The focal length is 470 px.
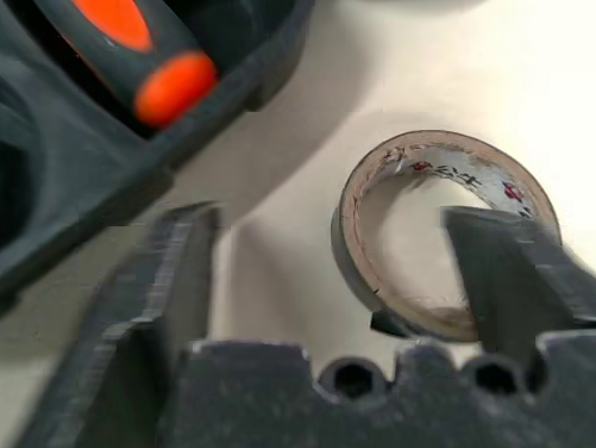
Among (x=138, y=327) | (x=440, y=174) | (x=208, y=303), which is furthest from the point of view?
(x=440, y=174)

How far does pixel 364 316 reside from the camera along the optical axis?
0.108m

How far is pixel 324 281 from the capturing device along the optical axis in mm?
109

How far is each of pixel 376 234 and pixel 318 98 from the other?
3.8 cm

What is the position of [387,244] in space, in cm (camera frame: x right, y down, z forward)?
(2.2, 0.5, 11.7)

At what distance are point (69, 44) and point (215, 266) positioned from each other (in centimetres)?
6.2

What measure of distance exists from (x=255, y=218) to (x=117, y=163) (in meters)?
0.033

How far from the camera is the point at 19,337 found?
0.324 ft

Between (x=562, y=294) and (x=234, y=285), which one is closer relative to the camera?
(x=562, y=294)

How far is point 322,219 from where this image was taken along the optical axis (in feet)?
0.376

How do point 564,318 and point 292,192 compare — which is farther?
point 292,192

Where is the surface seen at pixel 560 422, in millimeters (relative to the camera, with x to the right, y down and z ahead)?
(30, 22, 54)

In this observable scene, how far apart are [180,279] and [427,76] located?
85mm

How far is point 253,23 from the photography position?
0.129 metres

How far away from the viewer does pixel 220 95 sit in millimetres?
92

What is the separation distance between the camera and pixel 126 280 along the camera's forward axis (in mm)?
74

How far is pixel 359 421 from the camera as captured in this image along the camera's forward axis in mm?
53

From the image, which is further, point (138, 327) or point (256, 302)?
point (256, 302)

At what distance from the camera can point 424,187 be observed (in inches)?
4.83

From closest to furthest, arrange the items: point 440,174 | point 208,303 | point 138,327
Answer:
1. point 138,327
2. point 208,303
3. point 440,174

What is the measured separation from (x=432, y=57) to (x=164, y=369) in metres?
0.103

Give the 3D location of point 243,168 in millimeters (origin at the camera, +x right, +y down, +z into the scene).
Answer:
(-13, -14, 115)
